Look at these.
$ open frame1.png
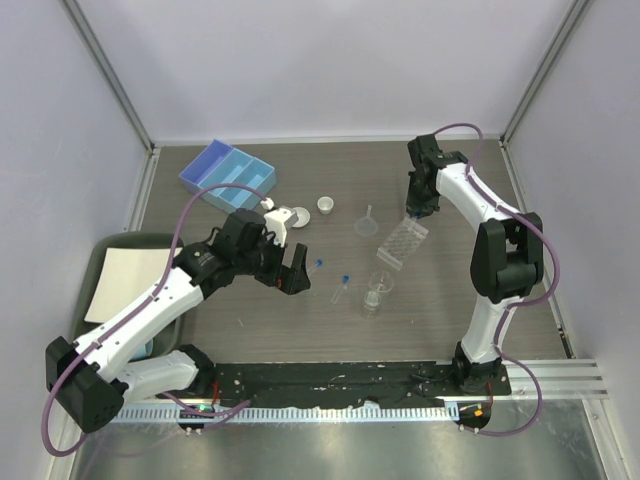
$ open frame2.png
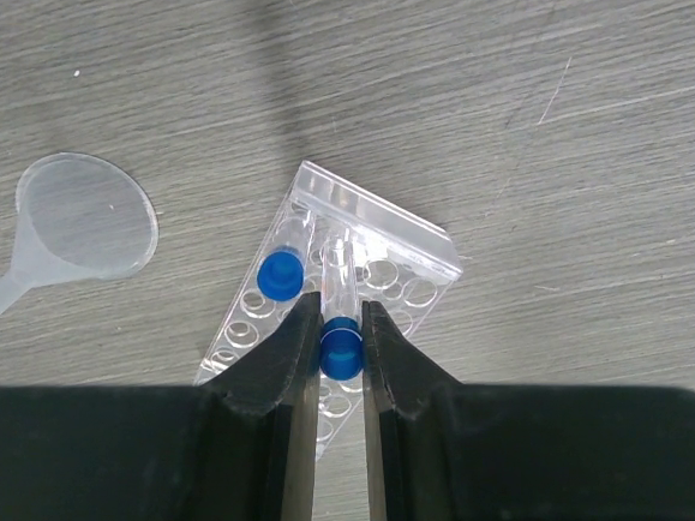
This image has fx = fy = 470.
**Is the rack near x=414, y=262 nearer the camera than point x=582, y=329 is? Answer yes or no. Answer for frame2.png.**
Yes.

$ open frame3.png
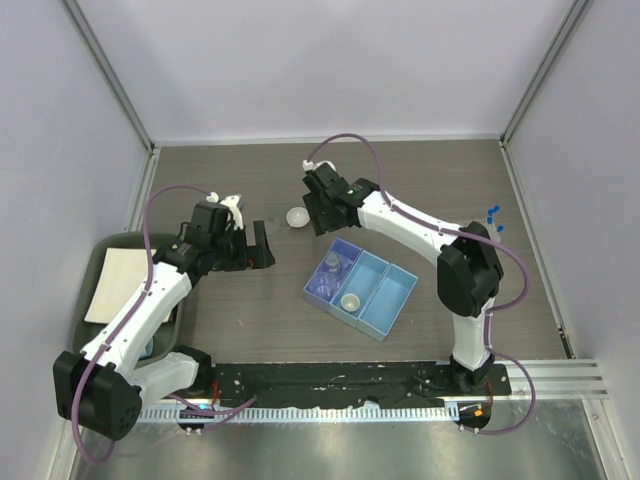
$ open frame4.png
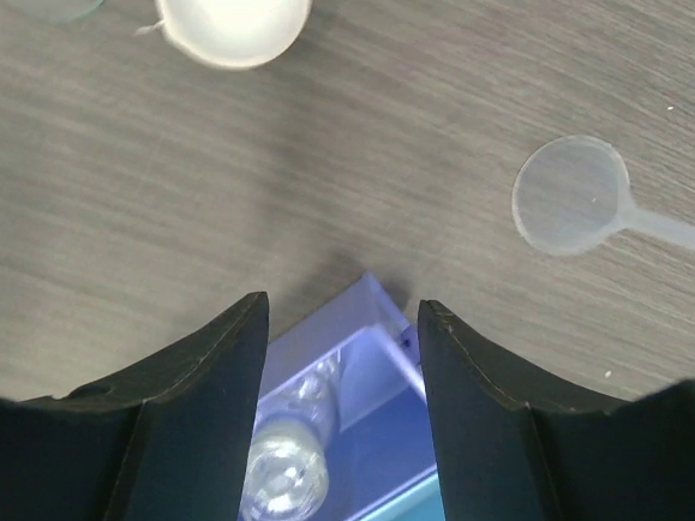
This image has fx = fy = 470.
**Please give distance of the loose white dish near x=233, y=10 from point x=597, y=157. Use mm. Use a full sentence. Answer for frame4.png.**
The real-world distance between the loose white dish near x=233, y=10 and point x=597, y=157 is approximately 194mm.

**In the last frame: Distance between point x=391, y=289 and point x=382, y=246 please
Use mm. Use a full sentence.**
distance from point x=391, y=289 to point x=382, y=246 is roughly 25mm

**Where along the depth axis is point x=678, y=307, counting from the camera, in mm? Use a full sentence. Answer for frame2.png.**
From where the picture was taken, point x=678, y=307 is about 240mm away.

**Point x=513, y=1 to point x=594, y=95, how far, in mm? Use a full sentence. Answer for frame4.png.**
A string stretched from point x=513, y=1 to point x=594, y=95 would measure 62mm.

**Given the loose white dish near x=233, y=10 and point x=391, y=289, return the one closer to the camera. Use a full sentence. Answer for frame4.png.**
The nearer to the camera, of the loose white dish near x=233, y=10 and point x=391, y=289, is the loose white dish near x=233, y=10.

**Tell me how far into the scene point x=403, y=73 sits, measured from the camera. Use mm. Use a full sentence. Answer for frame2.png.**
Measured from the camera, point x=403, y=73 is 185mm away.

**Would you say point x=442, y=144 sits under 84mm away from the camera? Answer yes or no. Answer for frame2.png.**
No.

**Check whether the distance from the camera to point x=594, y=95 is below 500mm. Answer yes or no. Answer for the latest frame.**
Yes.

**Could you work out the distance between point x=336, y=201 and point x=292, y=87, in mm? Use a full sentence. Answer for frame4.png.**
The Euclidean distance from point x=336, y=201 to point x=292, y=87 measures 60mm.

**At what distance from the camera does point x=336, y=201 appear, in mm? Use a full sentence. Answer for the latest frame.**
In camera coordinates, point x=336, y=201 has a depth of 245mm.

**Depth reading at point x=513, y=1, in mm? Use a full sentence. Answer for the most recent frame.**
From where the picture was taken, point x=513, y=1 is about 220mm away.

